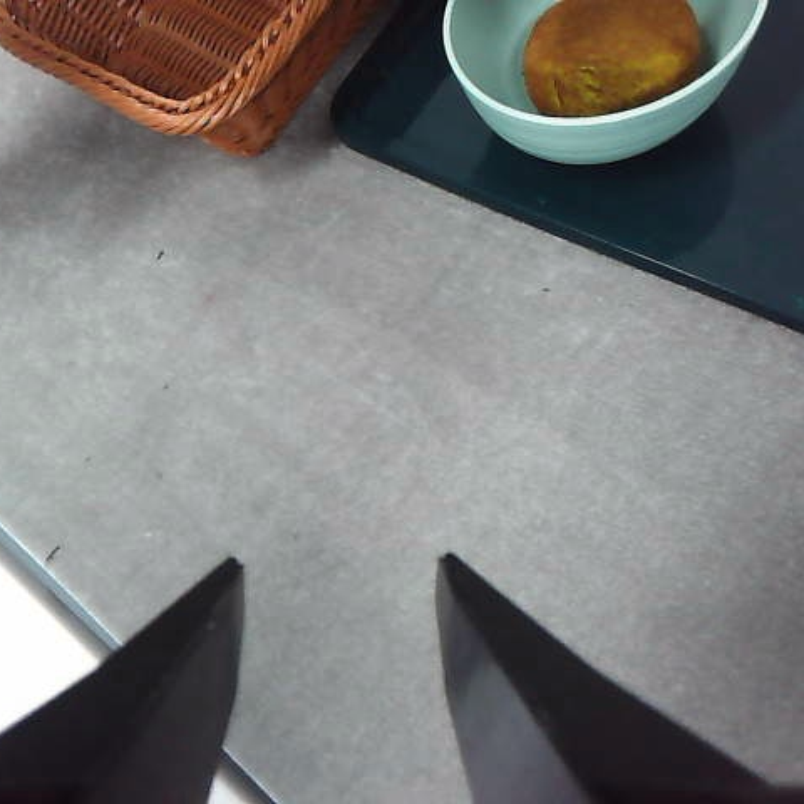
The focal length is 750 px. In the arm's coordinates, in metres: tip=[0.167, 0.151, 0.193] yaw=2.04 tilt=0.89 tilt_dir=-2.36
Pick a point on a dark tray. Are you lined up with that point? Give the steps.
Dark tray: at (742, 210)
Where the gripper would land if lowered straight down: (505, 687)
Gap right in the picture ≈ 0.111 m
Gap up in the picture ≈ 0.176 m
Picture right, in the arm's axes = (cos(yaw), sin(yaw)) = (cos(2.04), sin(2.04)) = (-0.452, 0.892)
Picture up, in the arm's axes = (-sin(yaw), cos(yaw)) = (-0.892, -0.452)
Move = gap right × picture right + gap up × picture up = 0.111 × (-0.452, 0.892) + 0.176 × (-0.892, -0.452) = (-0.207, 0.019) m
Target = tip + move = (0.167, 0.151) + (-0.207, 0.019) = (-0.040, 0.170) m
Distance to move = √((-0.207)² + 0.019²) = 0.208 m
Lined up (within 0.02 m)? 0.208 ≥ 0.02, so no
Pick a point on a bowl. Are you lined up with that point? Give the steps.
Bowl: at (484, 32)
Where the gripper would land if lowered straight down: (505, 687)
Gap right in the picture ≈ 0.022 m (as if seen from straight overhead; perspective puts the point's pixel left of the landing spot)
Gap up in the picture ≈ 0.264 m
Picture right, in the arm's axes = (cos(yaw), sin(yaw)) = (cos(2.04), sin(2.04)) = (-0.452, 0.892)
Picture up, in the arm's axes = (-sin(yaw), cos(yaw)) = (-0.892, -0.452)
Move = gap right × picture right + gap up × picture up = 0.022 × (-0.452, 0.892) + 0.264 × (-0.892, -0.452) = (-0.245, -0.100) m
Target = tip + move = (0.167, 0.151) + (-0.245, -0.100) = (-0.078, 0.051) m
Distance to move = √((-0.245)² + (-0.100)²) = 0.265 m
Lined up (within 0.02 m)? 0.265 ≥ 0.02, so no
